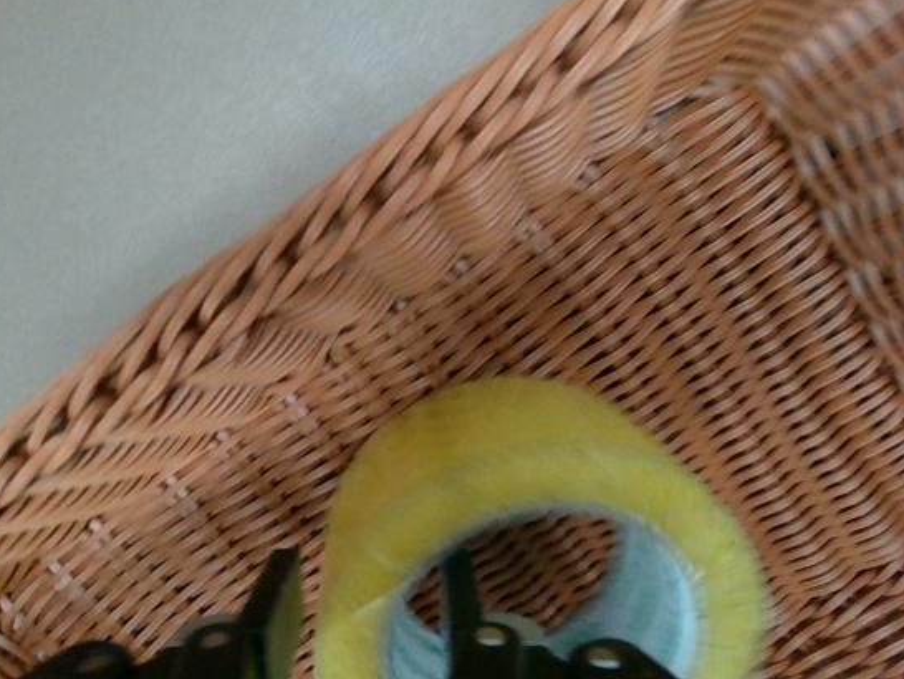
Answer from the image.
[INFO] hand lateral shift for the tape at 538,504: 3.9 centimeters right
